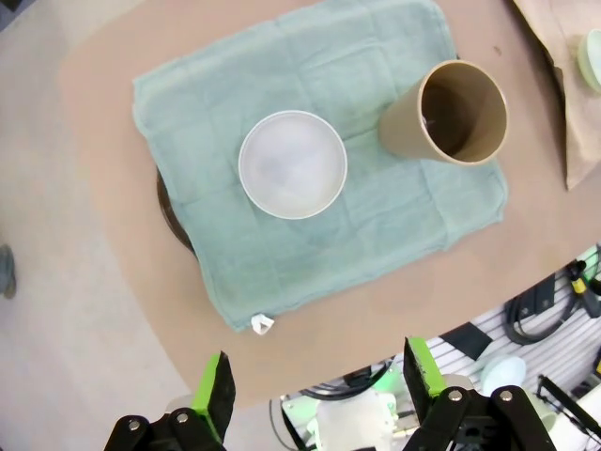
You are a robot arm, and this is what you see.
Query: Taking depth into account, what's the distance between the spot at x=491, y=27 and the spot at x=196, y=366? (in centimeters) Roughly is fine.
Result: 67
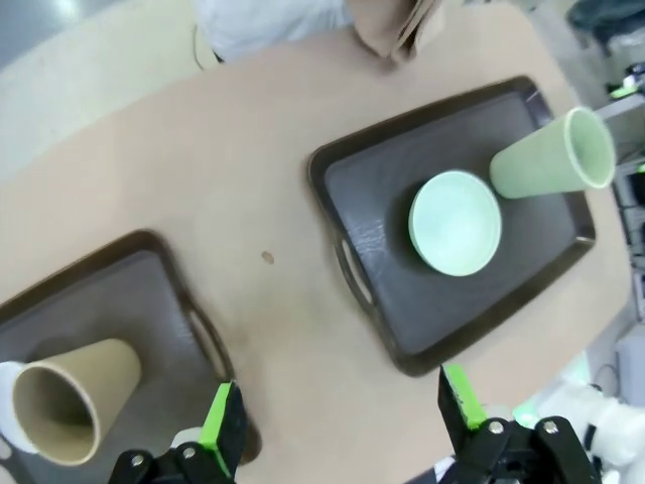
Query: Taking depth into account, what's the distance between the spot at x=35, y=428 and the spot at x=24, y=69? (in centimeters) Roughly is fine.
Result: 142
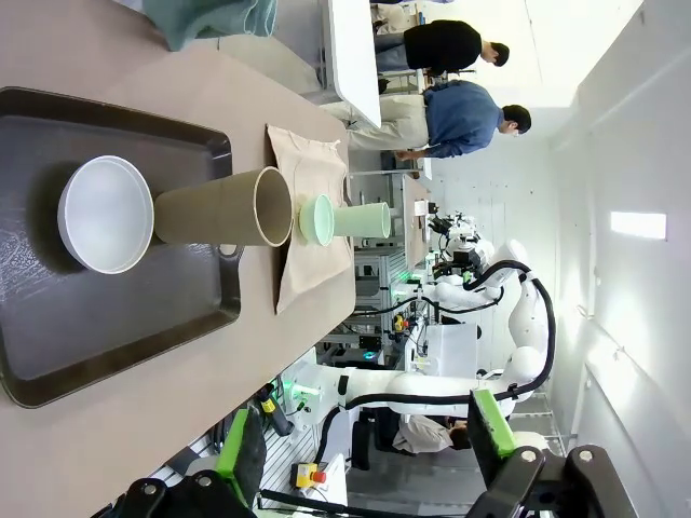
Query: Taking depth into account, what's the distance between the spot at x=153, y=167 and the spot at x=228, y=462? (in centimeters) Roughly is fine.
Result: 50
